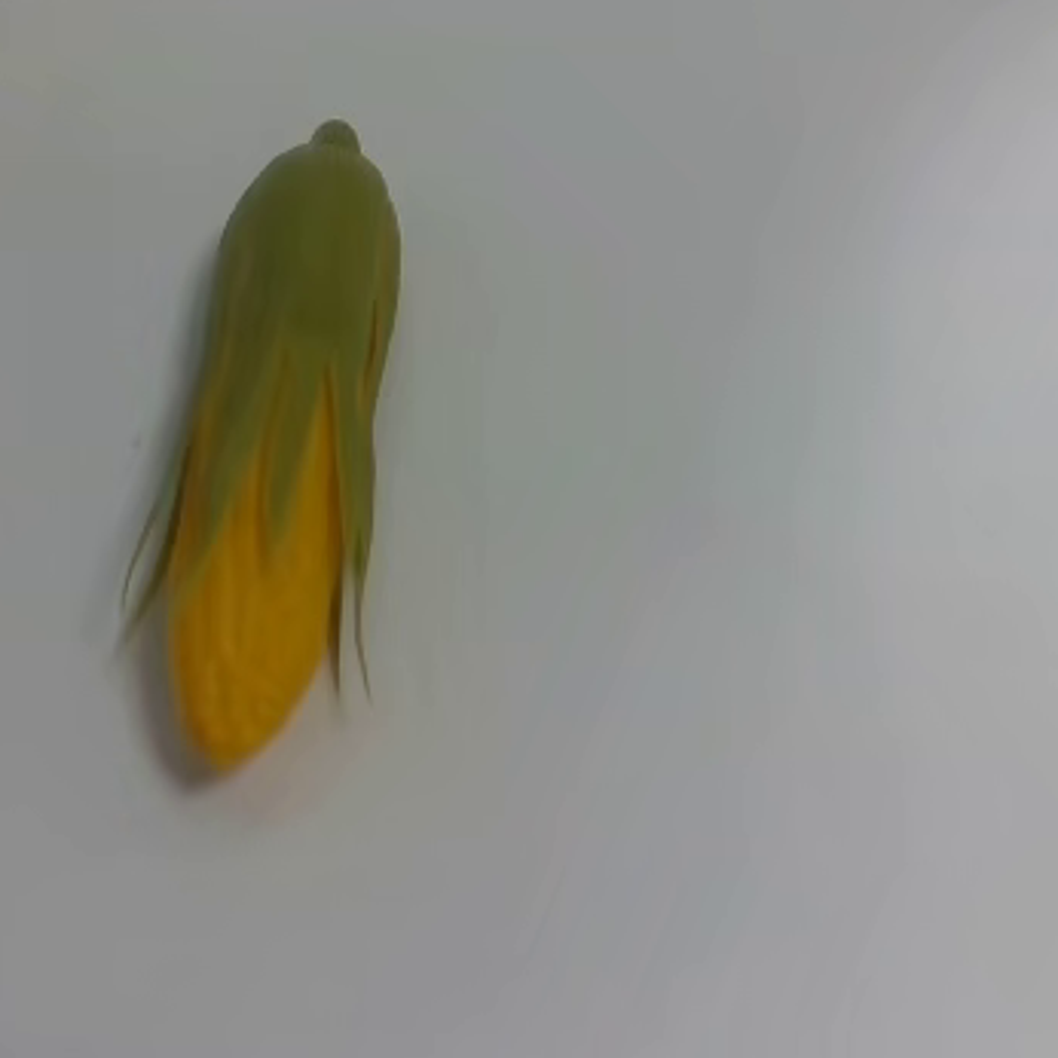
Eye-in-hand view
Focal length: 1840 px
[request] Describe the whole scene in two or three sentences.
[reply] A single ear of corn, yellow at the bottom with a green husk around its upper part, lies on a plain grey-white surface. It is on the left side of the view, with its stem end pointing up. The rest of the surface is empty and gets brighter toward the right.
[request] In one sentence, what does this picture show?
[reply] The picture shows one ear of corn with a green husk and a yellow tip on a plain pale grey surface.
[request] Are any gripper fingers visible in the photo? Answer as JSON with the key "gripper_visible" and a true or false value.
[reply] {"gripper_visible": false}
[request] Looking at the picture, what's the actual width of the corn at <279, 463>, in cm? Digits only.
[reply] 4.8
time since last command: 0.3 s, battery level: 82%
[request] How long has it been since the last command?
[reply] It has been 0.3 s since the last command.
